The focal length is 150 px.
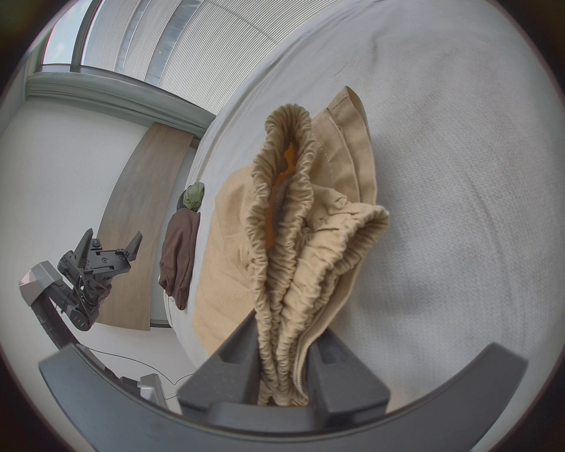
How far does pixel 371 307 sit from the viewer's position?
0.075 meters

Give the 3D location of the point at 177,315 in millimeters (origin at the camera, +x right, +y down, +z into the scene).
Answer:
(-388, 329, 447)

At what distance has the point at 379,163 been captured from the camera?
89 millimetres

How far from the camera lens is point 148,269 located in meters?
0.691

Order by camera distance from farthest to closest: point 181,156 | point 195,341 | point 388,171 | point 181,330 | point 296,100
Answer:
point 181,156 → point 181,330 → point 195,341 → point 296,100 → point 388,171

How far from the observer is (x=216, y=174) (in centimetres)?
39.1

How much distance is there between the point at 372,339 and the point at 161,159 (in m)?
1.391

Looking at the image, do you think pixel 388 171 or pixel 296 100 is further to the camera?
pixel 296 100

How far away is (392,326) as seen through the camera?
0.062m

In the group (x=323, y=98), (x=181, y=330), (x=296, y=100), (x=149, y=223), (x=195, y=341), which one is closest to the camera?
(x=323, y=98)

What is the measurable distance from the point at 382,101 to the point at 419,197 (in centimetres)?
9.0

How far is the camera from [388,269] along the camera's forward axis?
0.073m

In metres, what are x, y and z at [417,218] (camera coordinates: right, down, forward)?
(0.074, -0.004, 0.067)

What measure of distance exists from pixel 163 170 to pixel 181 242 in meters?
0.869

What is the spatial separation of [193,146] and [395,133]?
4.972 feet

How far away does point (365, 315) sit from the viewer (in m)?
0.075

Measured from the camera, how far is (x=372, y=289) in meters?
0.077

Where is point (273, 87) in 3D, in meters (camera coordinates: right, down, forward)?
(-0.019, -0.314, 0.270)

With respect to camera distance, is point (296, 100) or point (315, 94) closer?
point (315, 94)

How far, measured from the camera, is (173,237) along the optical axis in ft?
1.494

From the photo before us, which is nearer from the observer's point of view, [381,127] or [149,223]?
[381,127]

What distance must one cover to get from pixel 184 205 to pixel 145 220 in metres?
0.542

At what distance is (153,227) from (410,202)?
1122mm
